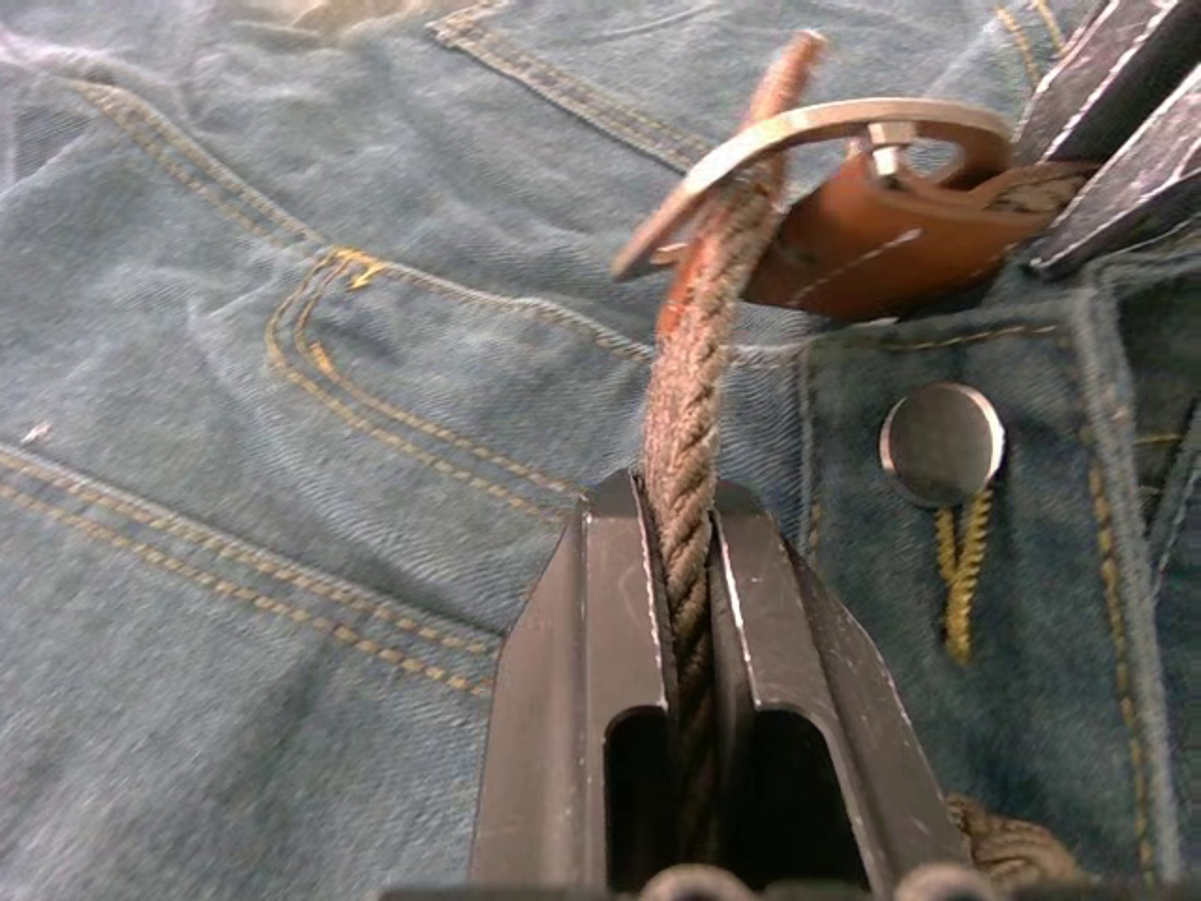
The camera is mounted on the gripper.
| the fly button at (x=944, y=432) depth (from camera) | 103 millimeters |
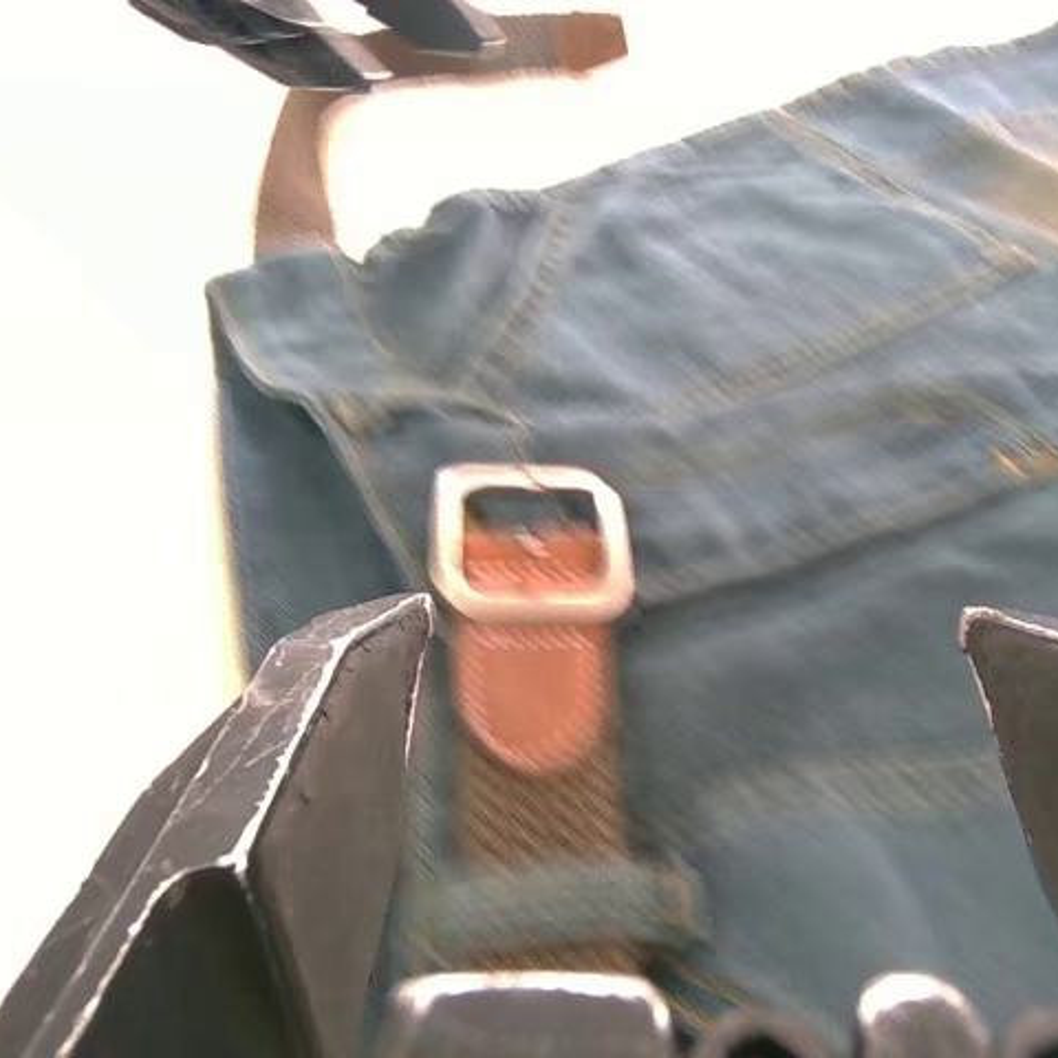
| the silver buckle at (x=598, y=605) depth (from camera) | 196 millimeters |
